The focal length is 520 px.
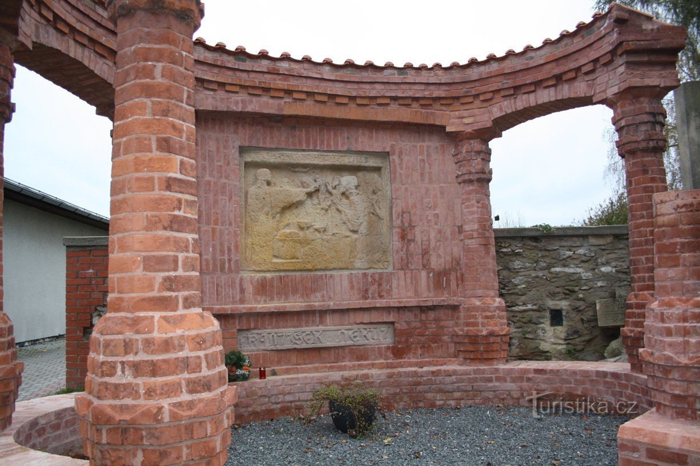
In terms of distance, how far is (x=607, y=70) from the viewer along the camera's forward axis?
6613mm

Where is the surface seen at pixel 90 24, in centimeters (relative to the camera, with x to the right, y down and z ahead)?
(-275, -221, 556)

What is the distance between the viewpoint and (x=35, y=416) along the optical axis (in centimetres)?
475

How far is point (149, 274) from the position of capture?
2.80 meters

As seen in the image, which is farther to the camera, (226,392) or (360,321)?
(360,321)

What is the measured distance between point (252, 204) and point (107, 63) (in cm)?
243

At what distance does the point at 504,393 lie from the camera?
725 centimetres

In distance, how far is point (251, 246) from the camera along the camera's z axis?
23.3 feet

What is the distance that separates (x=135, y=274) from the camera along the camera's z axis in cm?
280

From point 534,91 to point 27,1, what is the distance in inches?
237

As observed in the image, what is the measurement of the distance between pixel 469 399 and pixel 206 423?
524 cm

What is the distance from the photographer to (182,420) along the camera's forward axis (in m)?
2.70

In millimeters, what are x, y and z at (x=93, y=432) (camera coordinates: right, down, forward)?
(-1328, 1031, 2713)

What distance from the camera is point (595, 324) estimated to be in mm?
8188

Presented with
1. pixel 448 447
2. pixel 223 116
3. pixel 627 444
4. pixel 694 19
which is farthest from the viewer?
pixel 694 19

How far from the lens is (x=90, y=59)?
18.3 ft

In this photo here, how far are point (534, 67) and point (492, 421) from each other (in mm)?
4748

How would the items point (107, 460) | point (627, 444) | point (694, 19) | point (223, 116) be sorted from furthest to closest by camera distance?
point (694, 19) → point (223, 116) → point (627, 444) → point (107, 460)

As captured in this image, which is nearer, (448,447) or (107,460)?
(107,460)

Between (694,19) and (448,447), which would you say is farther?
(694,19)

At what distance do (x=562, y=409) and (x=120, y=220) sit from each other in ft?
20.6

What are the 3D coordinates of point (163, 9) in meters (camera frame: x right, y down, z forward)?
(-1.06, -1.27, 2.97)

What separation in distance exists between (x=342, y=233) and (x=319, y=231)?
334 mm
